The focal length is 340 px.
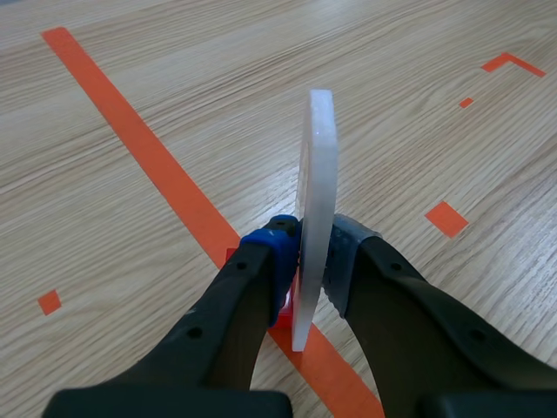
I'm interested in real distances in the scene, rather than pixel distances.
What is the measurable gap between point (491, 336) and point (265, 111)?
0.21 m

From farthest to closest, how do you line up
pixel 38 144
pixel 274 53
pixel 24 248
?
pixel 274 53
pixel 38 144
pixel 24 248

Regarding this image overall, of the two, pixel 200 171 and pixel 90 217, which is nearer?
pixel 90 217

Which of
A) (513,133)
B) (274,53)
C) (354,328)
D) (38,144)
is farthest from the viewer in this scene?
(274,53)

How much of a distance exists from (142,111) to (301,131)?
0.11 metres

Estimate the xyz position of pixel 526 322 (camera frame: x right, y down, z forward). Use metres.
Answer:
(0.124, 0.054, 0.171)

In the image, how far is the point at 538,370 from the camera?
2.67 inches

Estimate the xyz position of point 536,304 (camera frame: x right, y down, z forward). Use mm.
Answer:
(133, 46, 177)

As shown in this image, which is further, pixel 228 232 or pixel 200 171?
pixel 200 171

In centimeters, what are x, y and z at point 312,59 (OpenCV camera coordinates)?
(2.6, -13.1, 28.5)

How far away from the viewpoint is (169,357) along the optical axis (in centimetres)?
7.3

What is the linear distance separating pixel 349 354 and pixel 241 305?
8.7cm

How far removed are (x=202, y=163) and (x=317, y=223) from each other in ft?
0.41

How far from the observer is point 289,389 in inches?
5.82

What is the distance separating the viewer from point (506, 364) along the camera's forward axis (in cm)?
6.9

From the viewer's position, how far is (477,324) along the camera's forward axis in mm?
81

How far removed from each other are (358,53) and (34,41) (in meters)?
0.27

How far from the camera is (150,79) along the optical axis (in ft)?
0.85

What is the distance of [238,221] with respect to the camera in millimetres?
194

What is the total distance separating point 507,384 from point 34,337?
18.0 cm

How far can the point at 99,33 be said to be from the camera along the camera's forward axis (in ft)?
0.94

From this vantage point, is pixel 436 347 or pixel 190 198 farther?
pixel 190 198

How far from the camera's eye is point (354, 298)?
0.12 meters
